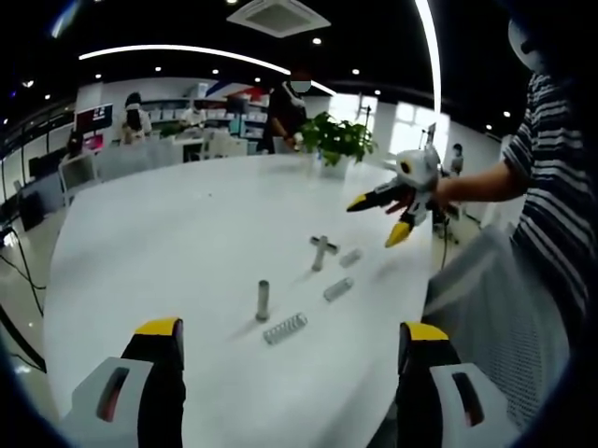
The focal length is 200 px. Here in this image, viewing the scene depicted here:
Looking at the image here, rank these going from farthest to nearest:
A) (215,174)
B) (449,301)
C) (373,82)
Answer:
(373,82) → (215,174) → (449,301)

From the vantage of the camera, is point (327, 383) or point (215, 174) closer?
point (327, 383)

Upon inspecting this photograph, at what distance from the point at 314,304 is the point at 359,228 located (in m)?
0.28

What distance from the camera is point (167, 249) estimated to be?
0.30 meters

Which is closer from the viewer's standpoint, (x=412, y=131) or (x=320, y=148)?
(x=320, y=148)

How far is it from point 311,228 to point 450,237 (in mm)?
3267

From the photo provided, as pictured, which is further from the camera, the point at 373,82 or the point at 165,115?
the point at 373,82

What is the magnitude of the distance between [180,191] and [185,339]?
1.721ft

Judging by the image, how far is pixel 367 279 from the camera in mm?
306

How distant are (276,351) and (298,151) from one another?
152.2cm

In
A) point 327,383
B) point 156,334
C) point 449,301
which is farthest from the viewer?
point 449,301

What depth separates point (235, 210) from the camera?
47.4 cm

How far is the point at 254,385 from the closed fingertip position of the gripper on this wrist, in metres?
0.10

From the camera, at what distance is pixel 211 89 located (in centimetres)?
367.4

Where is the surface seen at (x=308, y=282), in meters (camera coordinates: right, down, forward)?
(0.018, 0.076, 0.287)

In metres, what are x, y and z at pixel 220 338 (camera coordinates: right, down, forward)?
(-0.083, 0.118, 0.183)

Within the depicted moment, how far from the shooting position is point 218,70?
11.324 ft

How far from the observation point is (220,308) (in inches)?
8.68

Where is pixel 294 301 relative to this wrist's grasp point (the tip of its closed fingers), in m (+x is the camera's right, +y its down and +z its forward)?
(-0.006, 0.035, 0.134)

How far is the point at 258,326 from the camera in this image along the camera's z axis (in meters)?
0.21

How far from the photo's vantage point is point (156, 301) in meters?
0.20

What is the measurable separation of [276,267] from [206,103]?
16.864 feet

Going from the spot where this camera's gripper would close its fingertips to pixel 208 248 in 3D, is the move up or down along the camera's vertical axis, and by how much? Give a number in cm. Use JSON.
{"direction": "up", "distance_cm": 2.7}

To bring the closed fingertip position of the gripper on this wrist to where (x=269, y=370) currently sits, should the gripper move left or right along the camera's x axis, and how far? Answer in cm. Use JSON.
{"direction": "left", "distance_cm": 3.0}

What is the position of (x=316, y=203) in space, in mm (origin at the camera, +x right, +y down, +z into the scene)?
(59, -80, 589)

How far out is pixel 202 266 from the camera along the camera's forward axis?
0.28 metres

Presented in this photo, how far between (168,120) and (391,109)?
5.23 m
